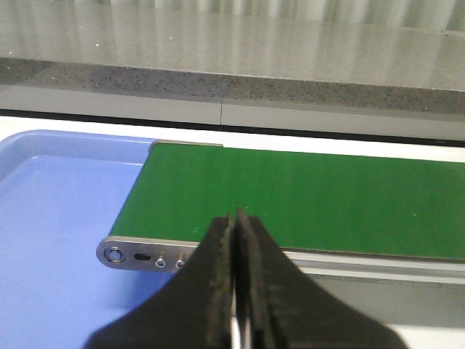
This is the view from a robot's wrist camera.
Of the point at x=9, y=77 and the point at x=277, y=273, the point at x=9, y=77 is lower.
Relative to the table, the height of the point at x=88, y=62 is 90mm.
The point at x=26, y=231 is 0mm above the table.
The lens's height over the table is 260mm.
